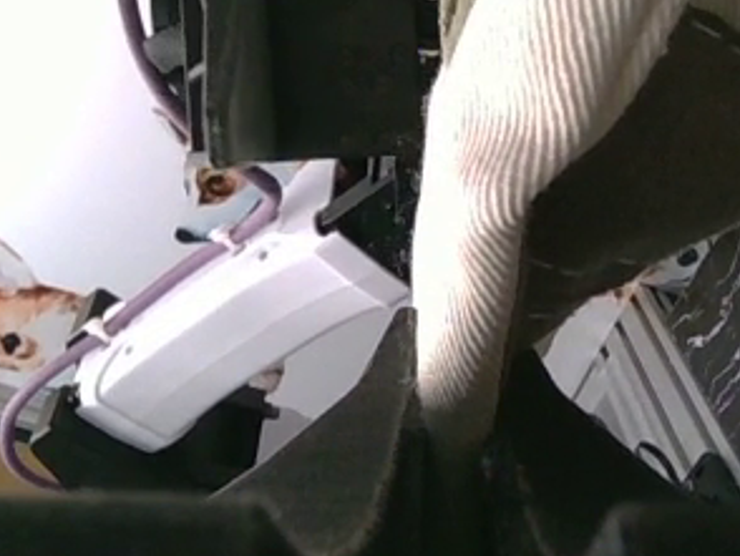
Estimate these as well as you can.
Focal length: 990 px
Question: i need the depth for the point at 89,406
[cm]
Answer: It's 49.0 cm away.

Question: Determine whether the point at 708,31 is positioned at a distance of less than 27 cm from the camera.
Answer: Yes

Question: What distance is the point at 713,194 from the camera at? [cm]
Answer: 12.3 cm or so.

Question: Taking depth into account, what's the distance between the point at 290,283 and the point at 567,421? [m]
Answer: About 0.331 m apart.

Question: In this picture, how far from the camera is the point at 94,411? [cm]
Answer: It's 49.1 cm away.

